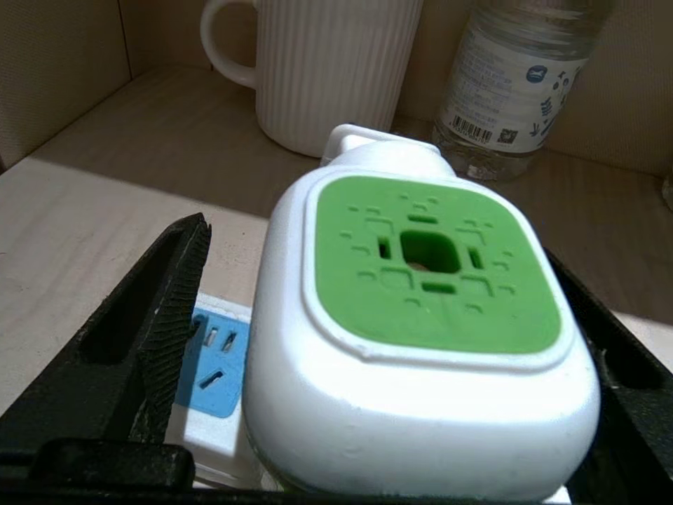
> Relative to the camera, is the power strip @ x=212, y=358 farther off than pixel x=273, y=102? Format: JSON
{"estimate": false}
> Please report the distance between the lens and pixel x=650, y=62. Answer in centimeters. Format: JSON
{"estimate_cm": 28.2}
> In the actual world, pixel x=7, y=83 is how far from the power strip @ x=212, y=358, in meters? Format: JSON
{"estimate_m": 0.190}
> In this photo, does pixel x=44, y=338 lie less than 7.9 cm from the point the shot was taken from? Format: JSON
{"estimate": false}
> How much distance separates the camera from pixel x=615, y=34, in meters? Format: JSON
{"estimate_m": 0.277}
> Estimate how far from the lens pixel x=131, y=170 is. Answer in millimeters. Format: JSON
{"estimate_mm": 250}
